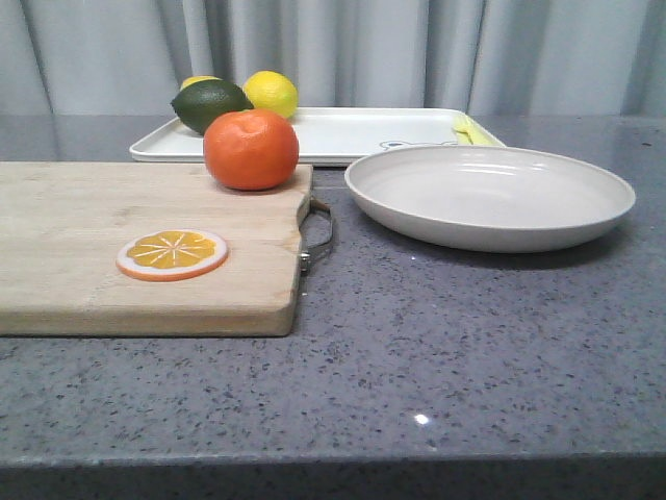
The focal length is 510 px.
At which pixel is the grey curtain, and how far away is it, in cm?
(485, 56), 73.3 cm
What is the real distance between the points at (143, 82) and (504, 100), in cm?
53.7
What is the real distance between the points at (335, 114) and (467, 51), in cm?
20.9
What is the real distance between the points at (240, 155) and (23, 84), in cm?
55.7
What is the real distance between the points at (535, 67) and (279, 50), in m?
0.404
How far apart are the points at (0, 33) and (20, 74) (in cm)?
5.4
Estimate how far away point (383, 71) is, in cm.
74.6
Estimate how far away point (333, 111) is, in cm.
72.1
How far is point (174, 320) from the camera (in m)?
0.232
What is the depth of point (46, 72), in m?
0.749
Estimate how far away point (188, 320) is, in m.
0.232
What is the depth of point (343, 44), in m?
0.800
